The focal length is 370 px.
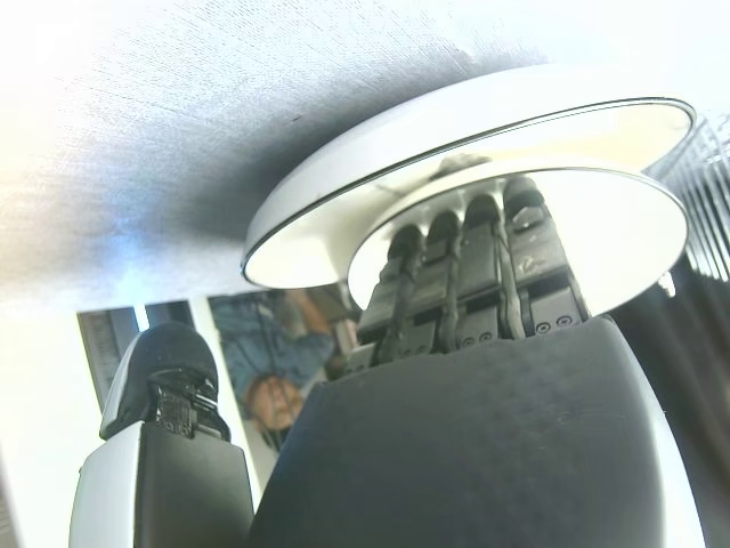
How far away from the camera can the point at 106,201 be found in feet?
0.418

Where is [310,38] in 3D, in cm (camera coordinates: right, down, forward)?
(-1.9, -6.1, 8.9)

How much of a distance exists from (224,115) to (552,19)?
0.099 metres

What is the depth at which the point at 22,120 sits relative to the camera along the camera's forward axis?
0.084 metres

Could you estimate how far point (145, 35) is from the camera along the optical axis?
7.5cm

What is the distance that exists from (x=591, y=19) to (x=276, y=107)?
10.0 cm

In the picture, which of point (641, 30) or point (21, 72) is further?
point (641, 30)

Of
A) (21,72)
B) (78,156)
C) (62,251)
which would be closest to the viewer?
(21,72)

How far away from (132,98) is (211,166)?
0.125 ft

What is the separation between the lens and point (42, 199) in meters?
0.115

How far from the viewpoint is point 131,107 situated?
92 millimetres

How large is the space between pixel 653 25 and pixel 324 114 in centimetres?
11.6

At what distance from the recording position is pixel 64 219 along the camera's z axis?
130 mm

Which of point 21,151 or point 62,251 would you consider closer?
point 21,151

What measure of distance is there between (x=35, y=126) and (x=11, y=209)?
0.148 feet

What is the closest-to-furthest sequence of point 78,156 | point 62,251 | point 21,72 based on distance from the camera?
point 21,72
point 78,156
point 62,251

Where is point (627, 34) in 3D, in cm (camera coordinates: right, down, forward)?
(8.2, -8.8, 12.7)

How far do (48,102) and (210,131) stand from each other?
0.037m

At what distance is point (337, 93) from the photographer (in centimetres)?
11.1

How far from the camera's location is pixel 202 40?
8.0 centimetres

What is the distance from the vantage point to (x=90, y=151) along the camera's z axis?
0.333ft

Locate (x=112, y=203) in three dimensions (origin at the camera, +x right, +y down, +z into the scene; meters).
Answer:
(-0.097, -0.031, 0.130)
